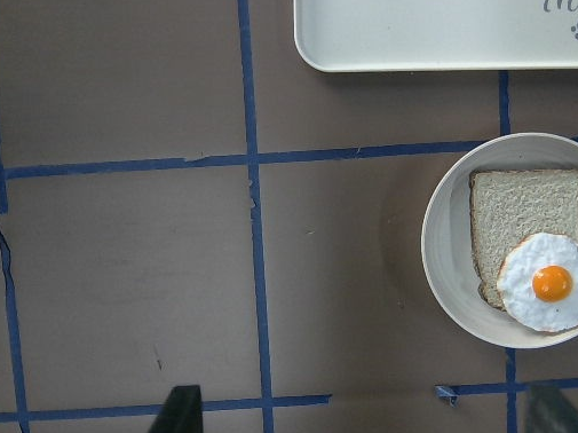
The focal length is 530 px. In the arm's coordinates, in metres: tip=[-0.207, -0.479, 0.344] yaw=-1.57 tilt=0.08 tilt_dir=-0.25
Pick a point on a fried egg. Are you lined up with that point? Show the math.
Fried egg: at (547, 277)
Spot straight below the gripper: (326, 256)
Offset right in the picture ≈ 0.199 m
Offset up in the picture ≈ -0.019 m
Picture right, in the arm's axes = (cos(yaw), sin(yaw)) = (cos(-1.57), sin(-1.57)) = (0.001, -1.000)
Picture up, in the arm's axes = (-sin(yaw), cos(yaw)) = (1.000, 0.001)
Move = offset right × picture right + offset up × picture up = 0.199 × (0.001, -1.000) + (-0.019) × (1.000, 0.001) = (-0.019, -0.199) m
New position = tip + move = (-0.207, -0.479) + (-0.019, -0.199) = (-0.226, -0.678) m
Length of the move = √((-0.019)² + (-0.199)²) = 0.200 m
Lined up (within 0.02 m)? 0.200 ≥ 0.02, so no
